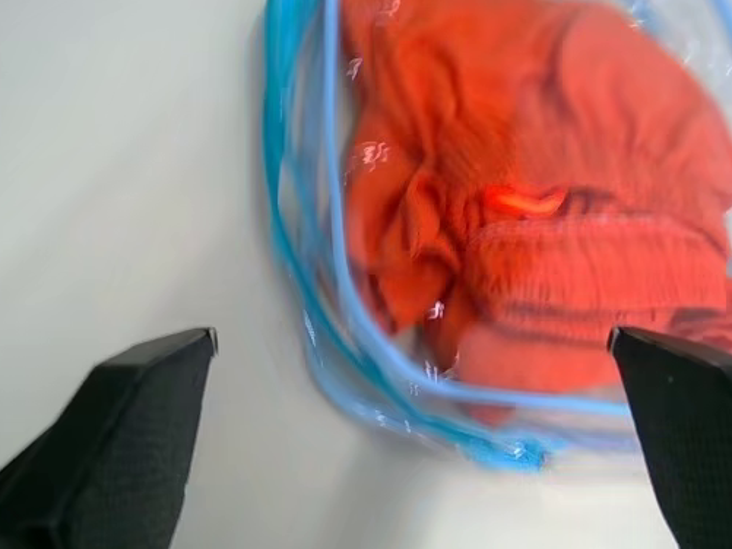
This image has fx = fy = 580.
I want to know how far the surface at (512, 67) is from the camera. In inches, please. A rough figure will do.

8 in.

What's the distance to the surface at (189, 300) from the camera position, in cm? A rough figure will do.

17 cm.

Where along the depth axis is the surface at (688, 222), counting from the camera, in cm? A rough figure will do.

19 cm.

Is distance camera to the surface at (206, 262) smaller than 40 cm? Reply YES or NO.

YES.

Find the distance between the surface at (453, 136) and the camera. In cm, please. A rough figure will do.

19 cm.

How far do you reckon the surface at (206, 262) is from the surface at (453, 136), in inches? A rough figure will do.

3 in.

